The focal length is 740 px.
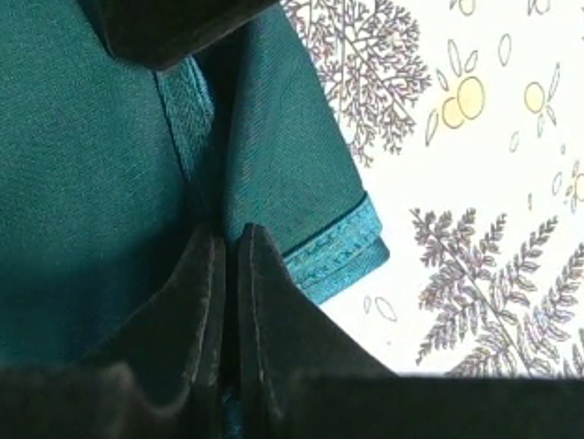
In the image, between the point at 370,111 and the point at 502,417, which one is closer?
the point at 502,417

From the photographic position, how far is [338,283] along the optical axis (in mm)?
166

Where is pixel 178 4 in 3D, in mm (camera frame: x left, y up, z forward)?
(19, 36, 119)

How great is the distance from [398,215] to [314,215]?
3.9cm

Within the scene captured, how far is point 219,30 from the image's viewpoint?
4.68 inches

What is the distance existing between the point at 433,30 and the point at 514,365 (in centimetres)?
9.8

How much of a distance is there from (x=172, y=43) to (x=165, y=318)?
54 mm

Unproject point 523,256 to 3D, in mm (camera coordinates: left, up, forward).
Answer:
(-65, -10, 215)

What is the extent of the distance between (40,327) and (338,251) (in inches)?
2.48

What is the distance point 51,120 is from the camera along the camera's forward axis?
0.426 feet

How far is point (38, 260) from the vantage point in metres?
0.133

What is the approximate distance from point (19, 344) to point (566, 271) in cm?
15.9

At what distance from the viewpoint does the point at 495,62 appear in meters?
0.200

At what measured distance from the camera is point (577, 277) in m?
0.228

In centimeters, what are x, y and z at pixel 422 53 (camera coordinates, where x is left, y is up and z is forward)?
(-3.3, 4.3, 18.7)

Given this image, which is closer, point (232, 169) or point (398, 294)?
point (232, 169)

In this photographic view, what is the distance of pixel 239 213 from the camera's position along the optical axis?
5.68 inches

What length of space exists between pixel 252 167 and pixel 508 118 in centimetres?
9.1

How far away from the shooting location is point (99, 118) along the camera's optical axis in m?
0.134

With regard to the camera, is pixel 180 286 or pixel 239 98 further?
pixel 239 98

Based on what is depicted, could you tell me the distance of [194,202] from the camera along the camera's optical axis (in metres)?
0.146

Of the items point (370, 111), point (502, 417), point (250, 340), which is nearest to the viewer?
point (502, 417)

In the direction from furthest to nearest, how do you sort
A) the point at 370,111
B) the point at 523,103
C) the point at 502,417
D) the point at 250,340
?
the point at 523,103 → the point at 370,111 → the point at 250,340 → the point at 502,417
